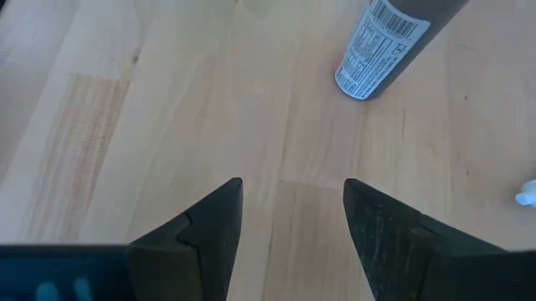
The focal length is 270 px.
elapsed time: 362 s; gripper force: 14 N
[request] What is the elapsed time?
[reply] 362 s
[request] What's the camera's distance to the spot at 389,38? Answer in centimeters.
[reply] 11.4
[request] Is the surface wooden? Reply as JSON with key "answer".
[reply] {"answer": "yes"}
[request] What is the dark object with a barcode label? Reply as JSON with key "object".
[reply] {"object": "a cylindrical container, such as a can or bottle"}
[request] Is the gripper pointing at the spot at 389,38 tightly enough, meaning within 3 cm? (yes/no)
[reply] No.
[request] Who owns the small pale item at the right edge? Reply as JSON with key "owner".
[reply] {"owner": "can't tell from the photo"}
